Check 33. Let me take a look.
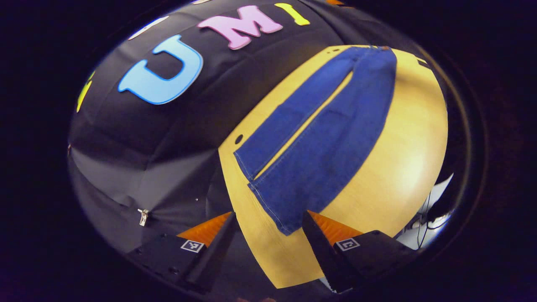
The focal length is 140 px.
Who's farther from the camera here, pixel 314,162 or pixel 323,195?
Pixel 314,162.
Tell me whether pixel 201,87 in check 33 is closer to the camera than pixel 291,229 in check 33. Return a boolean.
False
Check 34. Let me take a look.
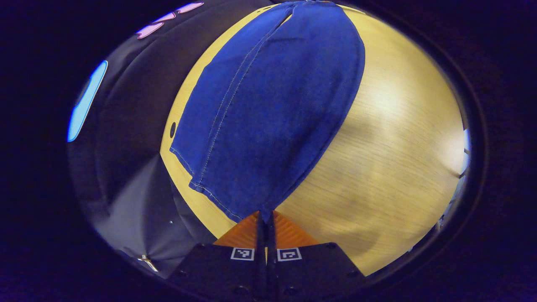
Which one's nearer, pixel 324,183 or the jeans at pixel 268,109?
Pixel 324,183.
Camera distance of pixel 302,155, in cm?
Around 12.7 cm.
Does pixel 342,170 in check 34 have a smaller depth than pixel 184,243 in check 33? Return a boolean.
False
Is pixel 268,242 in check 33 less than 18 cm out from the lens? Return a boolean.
False
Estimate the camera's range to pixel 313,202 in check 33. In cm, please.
Around 22.3 cm.
